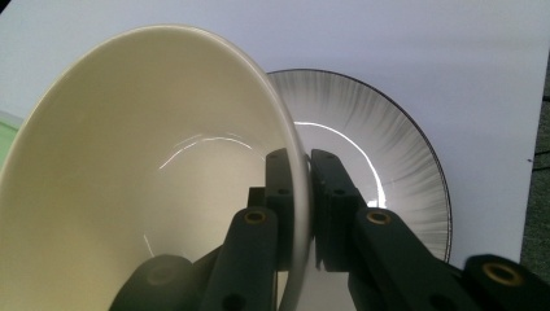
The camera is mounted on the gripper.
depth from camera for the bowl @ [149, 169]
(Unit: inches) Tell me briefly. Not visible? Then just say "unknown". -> The depth is 5.8 in.
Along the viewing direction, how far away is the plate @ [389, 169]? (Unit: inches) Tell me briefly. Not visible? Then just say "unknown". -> Depth: 6.6 in.
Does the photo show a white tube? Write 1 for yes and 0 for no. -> 0
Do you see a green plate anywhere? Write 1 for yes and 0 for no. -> 0
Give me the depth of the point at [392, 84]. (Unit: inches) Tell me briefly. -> 7.8 in, roughly.
